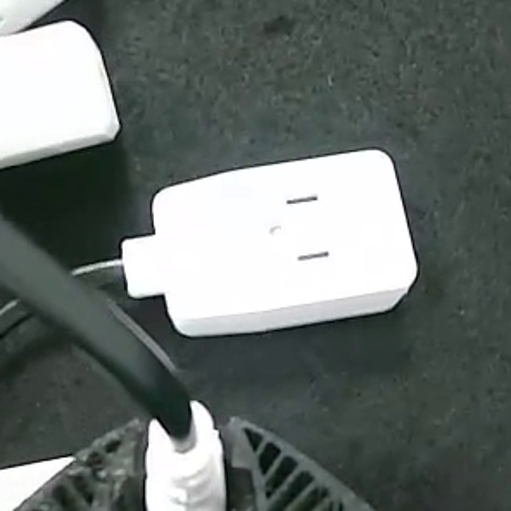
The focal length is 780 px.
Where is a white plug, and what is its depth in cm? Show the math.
Location: (299, 242)
Edges: (124, 270), (406, 226)
Apparent span = √((406 − 124)² + (270 − 226)²) = 285 px
Actual span ≈ 5.6 cm
Distance = focal length × actual span ÷ apparent span = 780 × 5.6 ÷ 285 = 15.3 cm
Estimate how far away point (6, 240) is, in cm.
8.3
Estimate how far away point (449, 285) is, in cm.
16.9
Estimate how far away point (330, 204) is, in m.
0.152
